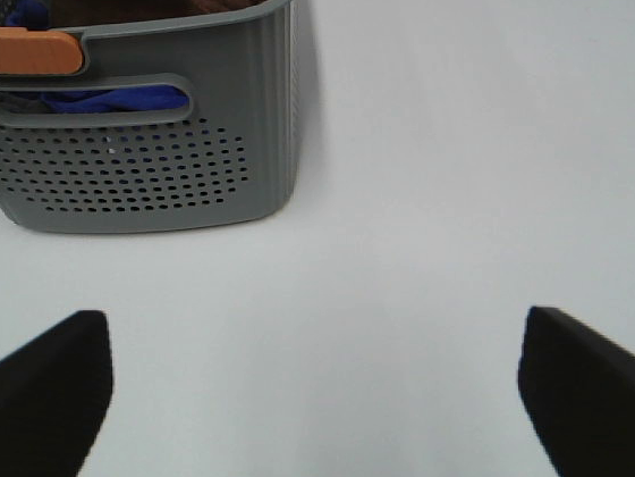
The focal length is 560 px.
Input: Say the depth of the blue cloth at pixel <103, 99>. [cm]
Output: I'd estimate 32.5 centimetres.
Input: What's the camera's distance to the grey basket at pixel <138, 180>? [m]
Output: The camera is 0.385 metres from the grey basket at pixel <138, 180>.
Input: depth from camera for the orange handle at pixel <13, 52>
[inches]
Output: 11.2 inches, roughly.
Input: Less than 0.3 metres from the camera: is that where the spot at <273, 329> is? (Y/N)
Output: N
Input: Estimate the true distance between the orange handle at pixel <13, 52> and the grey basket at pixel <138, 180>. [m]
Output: Looks like 0.120 metres.
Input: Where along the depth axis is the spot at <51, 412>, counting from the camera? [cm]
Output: Roughly 9.7 centimetres.
